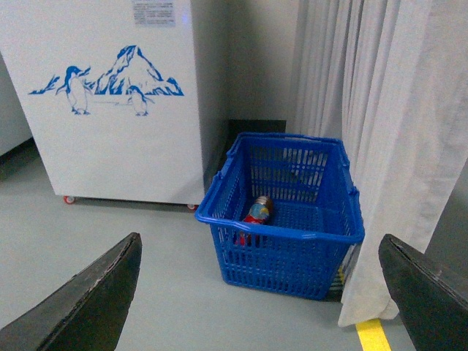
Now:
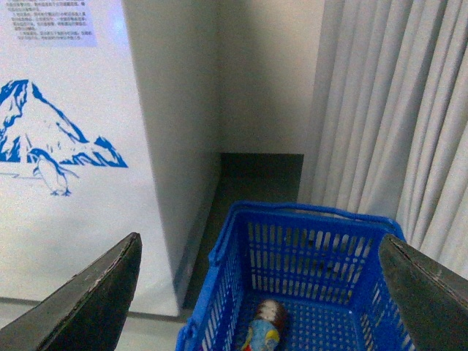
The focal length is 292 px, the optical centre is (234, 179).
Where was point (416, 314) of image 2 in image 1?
on the gripper
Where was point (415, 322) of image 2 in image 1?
on the gripper
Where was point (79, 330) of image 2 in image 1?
on the gripper
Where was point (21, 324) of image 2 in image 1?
on the gripper
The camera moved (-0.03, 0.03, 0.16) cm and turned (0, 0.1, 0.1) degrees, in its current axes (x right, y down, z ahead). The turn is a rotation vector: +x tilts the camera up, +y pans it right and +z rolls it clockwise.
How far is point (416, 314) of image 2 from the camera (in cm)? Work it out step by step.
Same point in image 1: it moves with the camera, so can't triangulate
Estimated depth ~ 8.1 cm
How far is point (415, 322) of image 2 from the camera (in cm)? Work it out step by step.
Same point in image 1: it moves with the camera, so can't triangulate
Estimated depth ~ 8.1 cm
